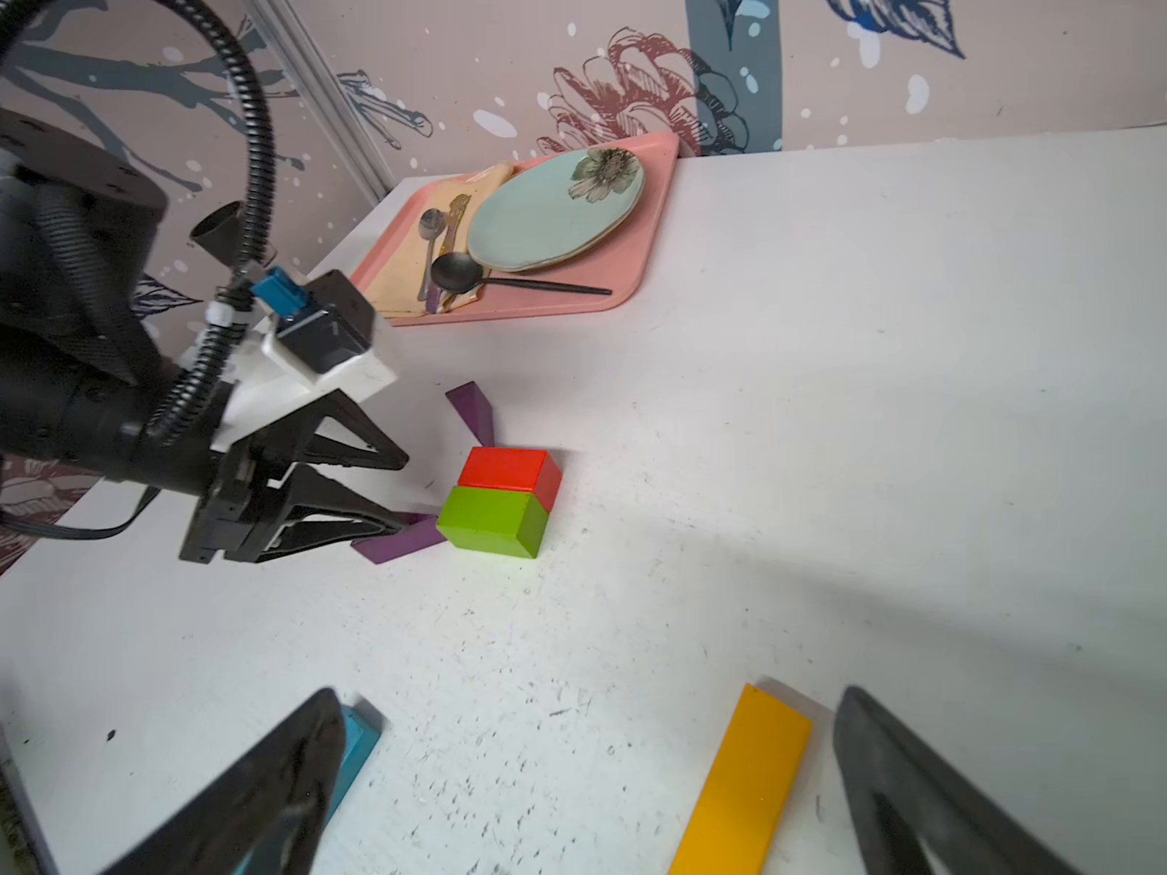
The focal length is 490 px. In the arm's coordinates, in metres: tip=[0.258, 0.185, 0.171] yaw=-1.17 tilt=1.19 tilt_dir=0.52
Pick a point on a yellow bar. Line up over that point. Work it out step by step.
Yellow bar: at (741, 803)
Spot straight below the gripper: (693, 803)
Gap right in the image ≈ 0.019 m
Gap up in the image ≈ -0.001 m
Image right, in the arm's axes = (cos(yaw), sin(yaw)) = (cos(-1.17), sin(-1.17)) = (0.390, -0.921)
Image up, in the arm's axes = (-sin(yaw), cos(yaw)) = (0.921, 0.390)
Move = gap right × image right + gap up × image up = 0.019 × (0.390, -0.921) + (-0.001) × (0.921, 0.390) = (0.006, -0.018) m
New position = tip + move = (0.258, 0.185) + (0.006, -0.018) = (0.264, 0.167) m
Distance to move = √(0.006² + (-0.018)²) = 0.019 m
Lined up before moving (within 0.02 m)? 0.019 < 0.02, so yes
